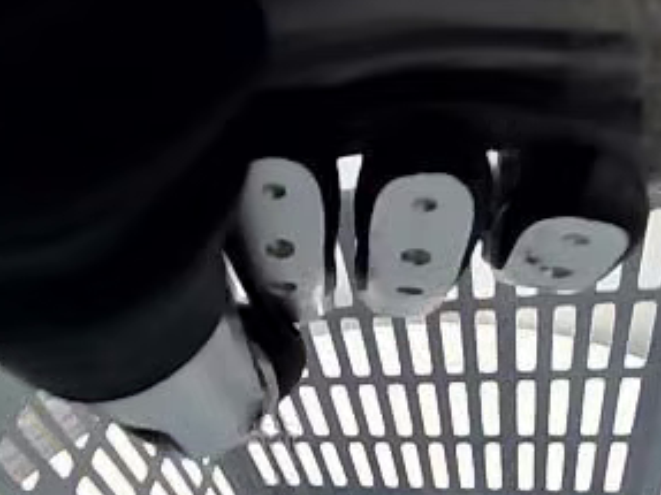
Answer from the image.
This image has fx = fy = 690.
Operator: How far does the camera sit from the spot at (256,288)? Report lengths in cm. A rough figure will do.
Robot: 9 centimeters.
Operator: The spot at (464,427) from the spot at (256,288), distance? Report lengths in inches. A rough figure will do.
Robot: Straight line: 10 inches.
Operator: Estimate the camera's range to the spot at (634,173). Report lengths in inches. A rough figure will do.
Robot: It's about 3 inches away.
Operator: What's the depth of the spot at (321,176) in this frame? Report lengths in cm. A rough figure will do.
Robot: About 8 centimeters.
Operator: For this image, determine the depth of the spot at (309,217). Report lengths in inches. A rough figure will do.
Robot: That's 3 inches.
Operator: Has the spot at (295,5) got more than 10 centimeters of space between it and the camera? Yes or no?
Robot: no
